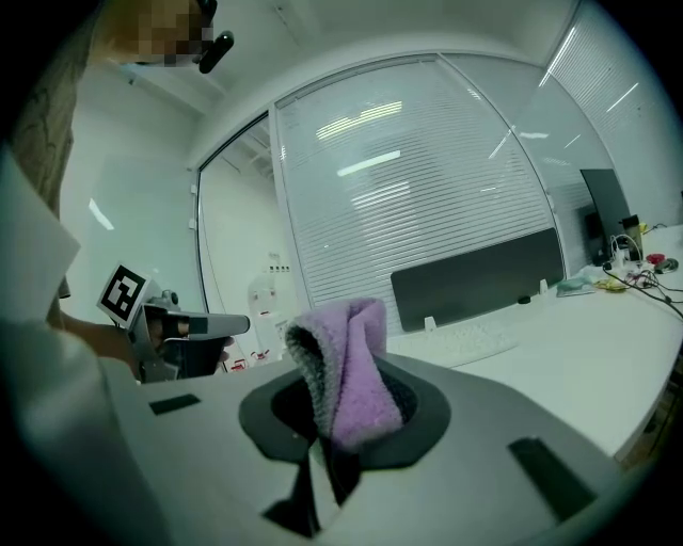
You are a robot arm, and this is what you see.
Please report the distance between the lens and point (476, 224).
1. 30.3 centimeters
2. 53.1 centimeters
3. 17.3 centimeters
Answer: 2
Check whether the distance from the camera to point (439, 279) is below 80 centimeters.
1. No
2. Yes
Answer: 2
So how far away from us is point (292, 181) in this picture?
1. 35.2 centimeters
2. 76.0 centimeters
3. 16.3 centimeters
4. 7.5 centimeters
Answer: 2
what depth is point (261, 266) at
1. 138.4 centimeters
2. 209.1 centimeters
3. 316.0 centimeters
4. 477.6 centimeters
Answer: 2
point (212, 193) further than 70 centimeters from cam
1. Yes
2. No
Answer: 1
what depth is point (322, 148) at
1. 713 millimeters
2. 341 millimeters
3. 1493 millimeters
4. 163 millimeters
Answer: 1
